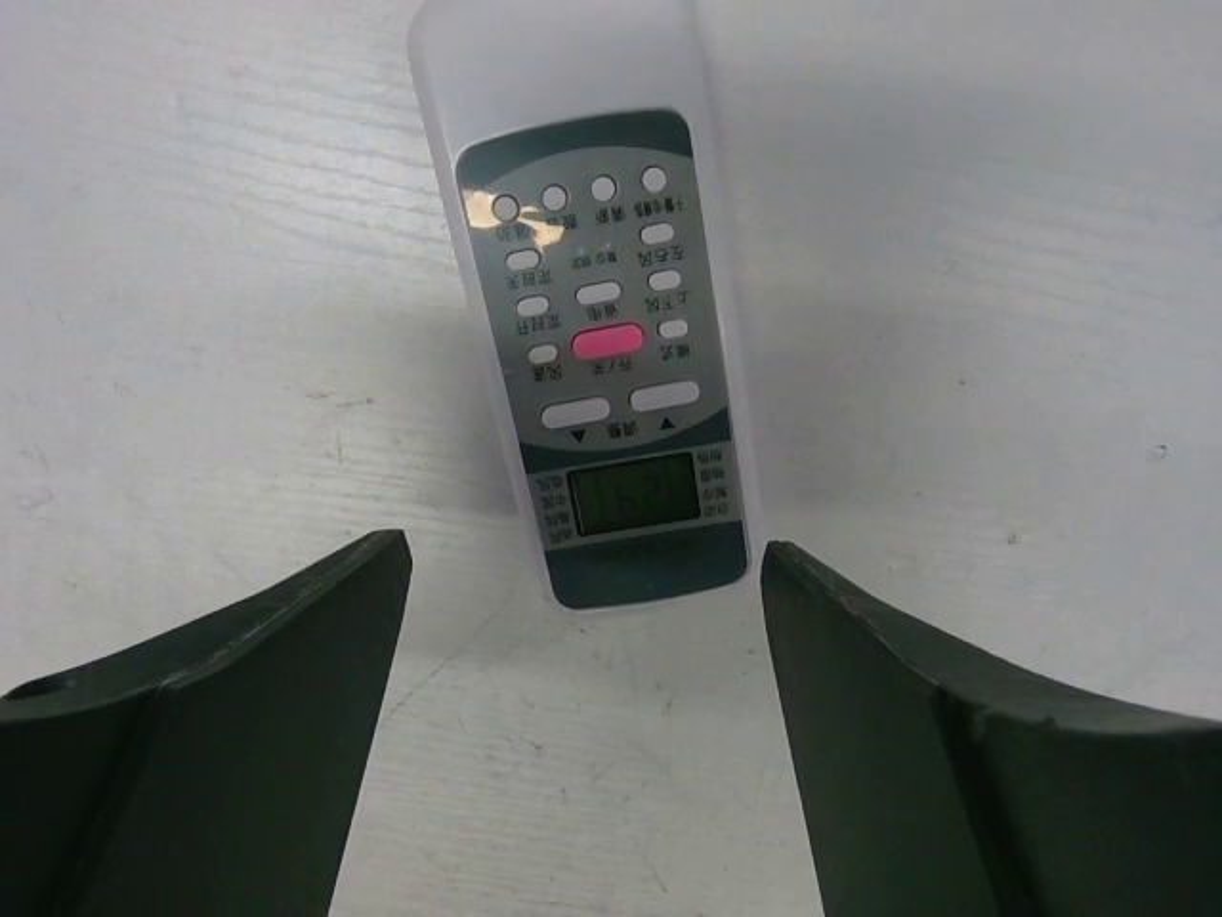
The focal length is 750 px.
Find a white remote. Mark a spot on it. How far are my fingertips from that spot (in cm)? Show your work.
Where the fingertips would meet: pixel (581, 553), depth ≈ 14.9 cm
White remote: pixel (566, 109), depth ≈ 15.1 cm
Ahead = object depth − fingertip depth = 15.1 − 14.9 = 0.2 cm
Right of the fingertips ≈ -0.3 cm
Down from the fingertips ≈ -8.9 cm
Distance = √(ahead² + right² + down²) = √(0.2² + (-0.3)² + (-8.9)²) = 8.9 cm
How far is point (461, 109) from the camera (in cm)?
14.7
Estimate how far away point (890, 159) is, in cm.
15.7
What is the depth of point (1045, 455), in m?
0.179
